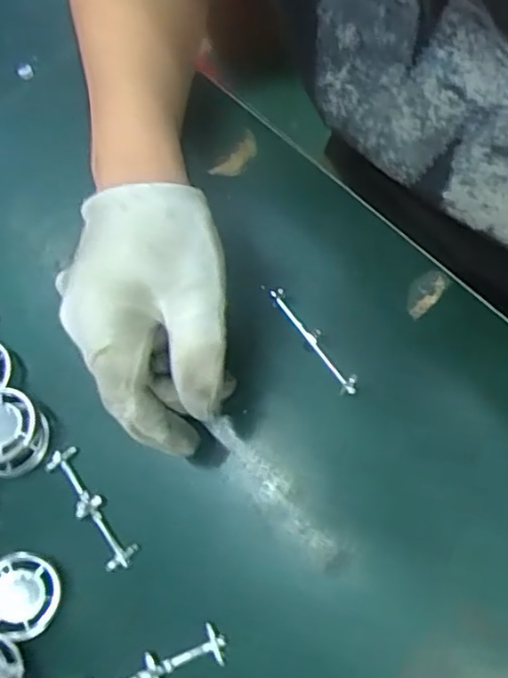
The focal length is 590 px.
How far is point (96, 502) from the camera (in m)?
0.305
